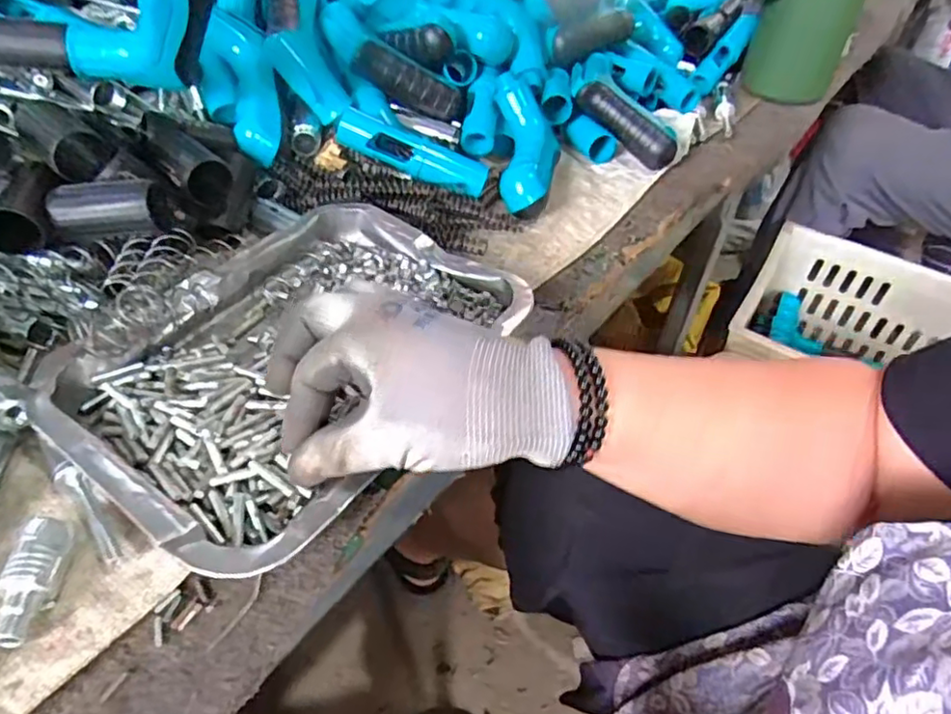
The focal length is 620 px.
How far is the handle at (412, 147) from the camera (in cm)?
49.3
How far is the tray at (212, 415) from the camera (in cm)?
36.9
